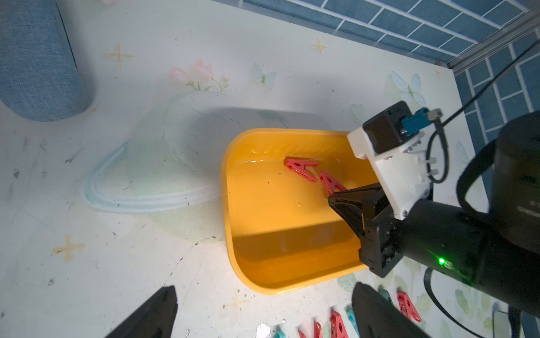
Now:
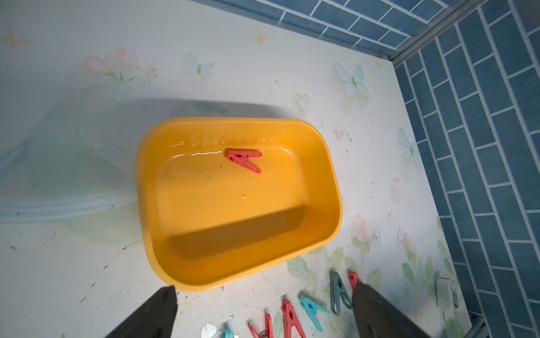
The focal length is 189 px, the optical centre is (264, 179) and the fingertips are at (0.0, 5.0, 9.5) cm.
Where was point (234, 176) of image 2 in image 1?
[291, 183]
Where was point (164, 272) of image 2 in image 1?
[239, 268]
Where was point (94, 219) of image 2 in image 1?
[174, 215]
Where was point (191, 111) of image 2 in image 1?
[256, 119]
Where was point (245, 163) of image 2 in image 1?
[302, 172]
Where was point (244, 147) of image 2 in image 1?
[301, 156]
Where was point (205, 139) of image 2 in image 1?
[269, 148]
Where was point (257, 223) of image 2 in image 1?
[310, 232]
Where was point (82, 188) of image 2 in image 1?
[165, 186]
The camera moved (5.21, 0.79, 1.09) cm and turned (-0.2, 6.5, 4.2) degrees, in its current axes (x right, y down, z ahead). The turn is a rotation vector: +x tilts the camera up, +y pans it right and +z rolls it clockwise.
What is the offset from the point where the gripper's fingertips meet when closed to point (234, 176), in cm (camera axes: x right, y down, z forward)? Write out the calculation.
In image 1: (291, 183)
Lens distortion: small
Without the rotation = (291, 183) rotated by (0.2, -6.5, -4.2) degrees = (270, 181)
Shift in x = 270 - 234 = 36 px
Pixels from centre = 270 - 264 = 6 px
Depth = (focal length * move right - pixels from centre * move ahead) / shift = (189 * 5.21 - 6 * 1.09) / 36 = (984.69 - 6.54) / 36 = 978.15 / 36 = 27.2 cm
Right of the camera = (x - centre x) * depth / focal length = (234 - 264) * 27.2 / 189 = -4.3 cm
Down from the camera = (y - centre y) * depth / focal length = (176 - 179) * 27.2 / 189 = -0.4 cm
From the fingertips = (right, down, depth) - fingertips = (-4.3, -0.4, 27.2) - (0.0, 5.0, 9.5) = (-4.3, -5.4, 17.7) cm
Between the fingers? no
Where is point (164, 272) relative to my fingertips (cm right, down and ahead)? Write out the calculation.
In image 1: (239, 268)
Lens distortion: small
Without the rotation = (239, 268) rotated by (0.2, -6.5, -4.2) degrees = (224, 271)
Shift in x = 224 - 164 = 60 px
Pixels from centre = 224 - 264 = -40 px
Depth = (focal length * move right - pixels from centre * move ahead) / shift = (189 * 5.21 - (-40) * 1.09) / 60 = (984.69 - (-43.6)) / 60 = 1028.29 / 60 = 17.1 cm
Right of the camera ~ -8.9 cm
Down from the camera ~ 7.8 cm
From the fingertips = (right, down, depth) - fingertips = (-8.9, 7.8, 17.1) - (0.0, 5.0, 9.5) = (-8.9, 2.8, 7.6) cm
Between the fingers? no
